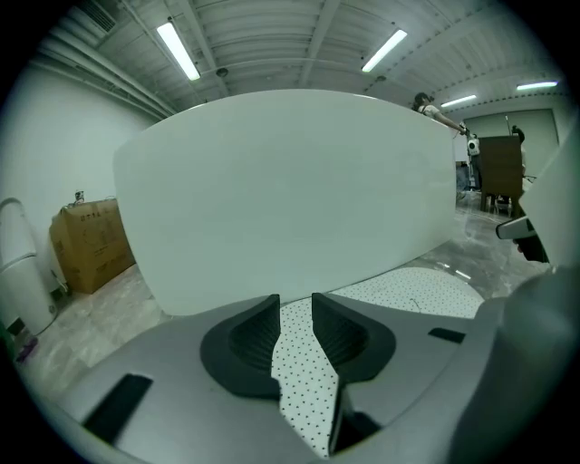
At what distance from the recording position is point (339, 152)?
305 mm

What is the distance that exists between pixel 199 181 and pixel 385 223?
1.721 ft

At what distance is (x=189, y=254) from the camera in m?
0.311

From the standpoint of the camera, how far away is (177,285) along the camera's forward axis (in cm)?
32.6

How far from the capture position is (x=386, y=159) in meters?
0.328

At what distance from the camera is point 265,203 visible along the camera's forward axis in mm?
311

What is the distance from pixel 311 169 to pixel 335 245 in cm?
20.9

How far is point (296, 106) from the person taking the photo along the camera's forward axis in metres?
0.260

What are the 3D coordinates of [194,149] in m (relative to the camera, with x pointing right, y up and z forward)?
(-0.229, 0.186, 0.250)

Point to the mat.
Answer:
(426,291)

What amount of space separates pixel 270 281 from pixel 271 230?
0.485 feet

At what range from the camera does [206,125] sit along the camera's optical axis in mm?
239

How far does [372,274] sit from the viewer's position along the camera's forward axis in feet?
1.403

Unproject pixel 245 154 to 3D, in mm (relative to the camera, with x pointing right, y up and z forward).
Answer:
(-108, 169, 275)

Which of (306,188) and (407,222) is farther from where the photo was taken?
(407,222)

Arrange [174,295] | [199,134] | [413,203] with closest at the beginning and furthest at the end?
[199,134]
[174,295]
[413,203]

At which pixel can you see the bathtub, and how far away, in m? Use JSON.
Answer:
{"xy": [291, 190], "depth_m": 0.313}

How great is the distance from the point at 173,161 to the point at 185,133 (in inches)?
2.88

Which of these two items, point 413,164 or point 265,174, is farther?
point 413,164
